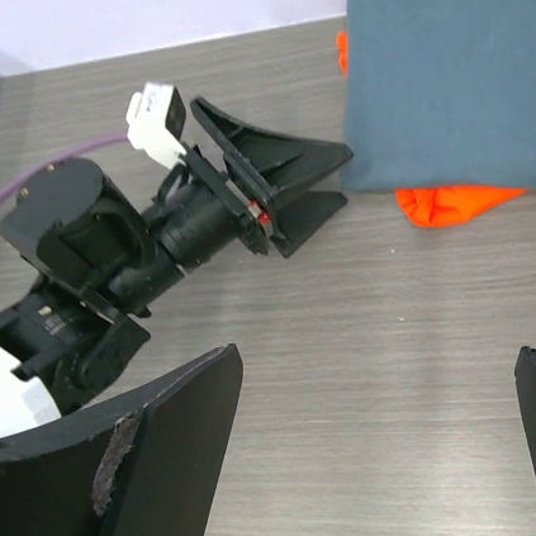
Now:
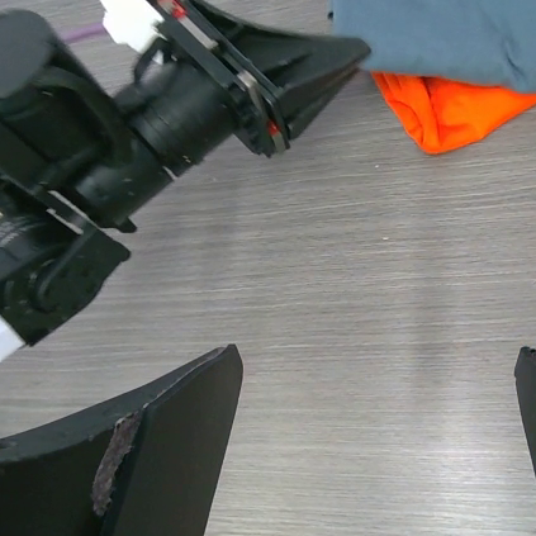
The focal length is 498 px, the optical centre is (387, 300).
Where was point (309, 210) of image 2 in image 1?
[329, 291]
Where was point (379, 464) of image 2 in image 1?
out of view
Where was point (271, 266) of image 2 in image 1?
[293, 344]
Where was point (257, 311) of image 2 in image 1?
[280, 386]
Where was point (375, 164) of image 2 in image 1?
[391, 248]
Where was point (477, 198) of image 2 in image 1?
[487, 282]
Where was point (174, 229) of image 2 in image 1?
[200, 307]
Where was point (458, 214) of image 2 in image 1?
[469, 297]
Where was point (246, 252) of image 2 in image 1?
[269, 330]
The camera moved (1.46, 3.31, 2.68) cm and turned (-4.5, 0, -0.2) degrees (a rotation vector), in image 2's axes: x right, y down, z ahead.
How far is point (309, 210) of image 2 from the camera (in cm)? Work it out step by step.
Same point in image 1: (329, 291)
Lens distortion: small
With the camera's turn undone = (329, 291) rotated by (4.5, 0, 0.2) degrees = (329, 252)
Disparity in y = 252 - 210 = 42 px
Pixels from centre = 252 - 300 = -48 px
Depth = (focal length × move down - pixels from centre × move ahead) / disparity = (498 × 3.31 - (-48) × 2.68) / 42 = (1648.38 - (-128.64)) / 42 = 1777.02 / 42 = 42.3 cm
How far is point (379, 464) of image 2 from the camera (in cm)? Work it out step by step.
Same point in image 1: out of view, so can't triangulate
Depth by eye ≈ 39.0 cm
